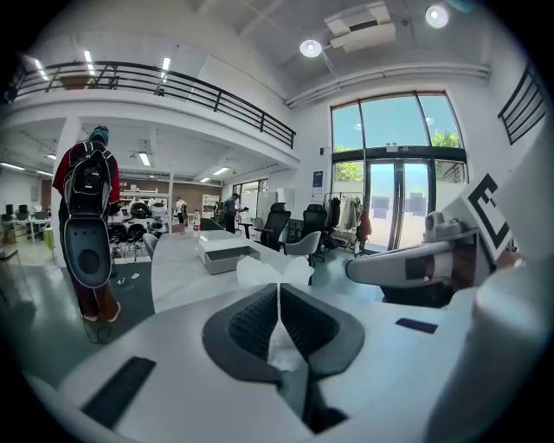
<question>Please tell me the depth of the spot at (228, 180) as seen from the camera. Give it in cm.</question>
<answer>roughly 572.2 cm</answer>
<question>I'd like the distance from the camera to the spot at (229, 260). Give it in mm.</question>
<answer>roughly 511 mm</answer>
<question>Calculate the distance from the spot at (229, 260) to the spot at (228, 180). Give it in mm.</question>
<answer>roughly 5965 mm</answer>
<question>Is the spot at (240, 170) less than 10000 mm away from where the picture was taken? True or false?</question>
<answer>true</answer>
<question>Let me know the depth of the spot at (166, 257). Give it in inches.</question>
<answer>roughly 21.4 in</answer>
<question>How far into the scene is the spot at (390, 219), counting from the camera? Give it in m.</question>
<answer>roughly 2.535 m</answer>
